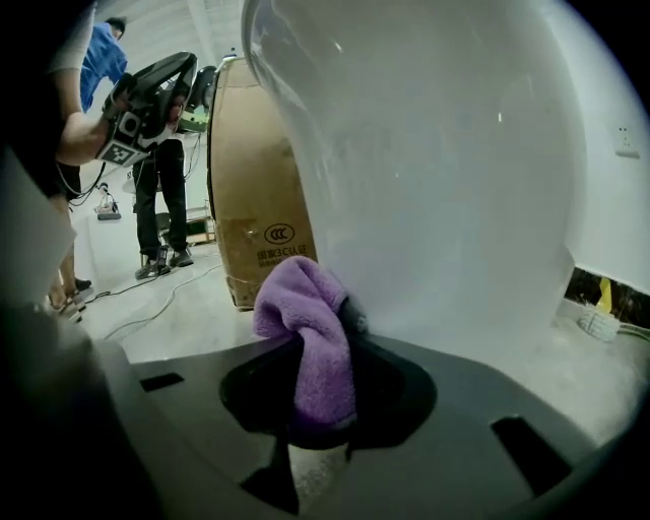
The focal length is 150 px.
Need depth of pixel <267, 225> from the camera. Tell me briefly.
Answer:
Pixel <267, 225> is at a depth of 12.1 in.
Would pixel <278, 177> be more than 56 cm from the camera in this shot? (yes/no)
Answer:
no
